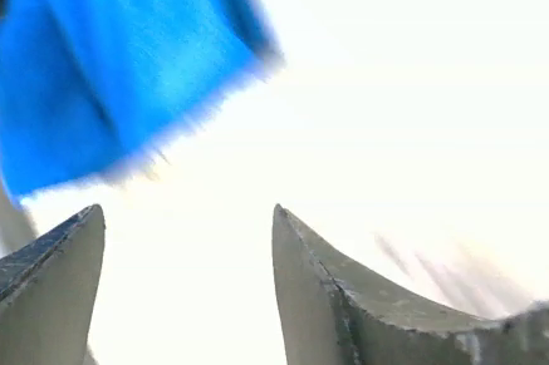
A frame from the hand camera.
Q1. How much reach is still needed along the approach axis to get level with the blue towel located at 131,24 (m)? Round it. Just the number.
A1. 0.09

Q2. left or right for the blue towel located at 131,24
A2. left

